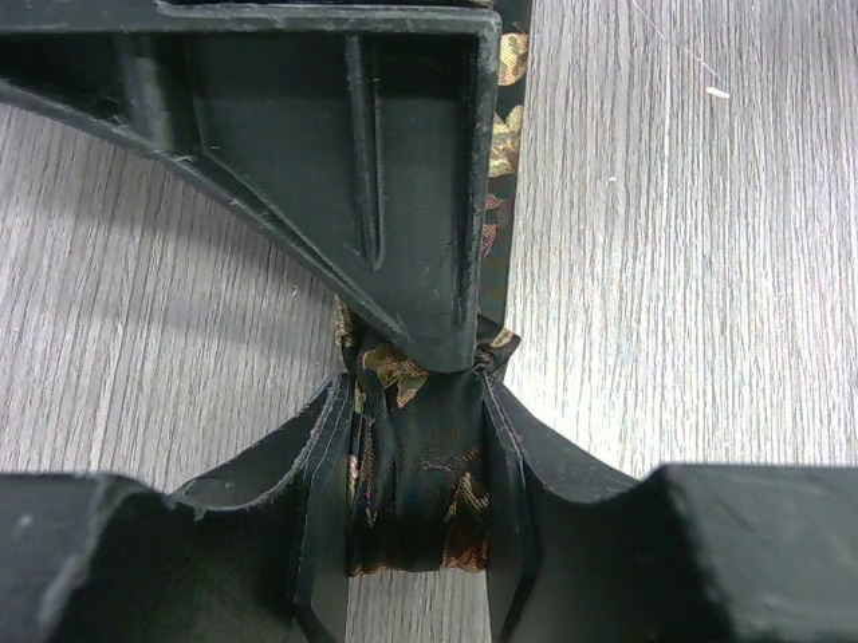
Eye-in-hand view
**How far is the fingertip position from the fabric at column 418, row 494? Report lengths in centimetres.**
3.8 cm

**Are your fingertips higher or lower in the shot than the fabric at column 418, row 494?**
higher

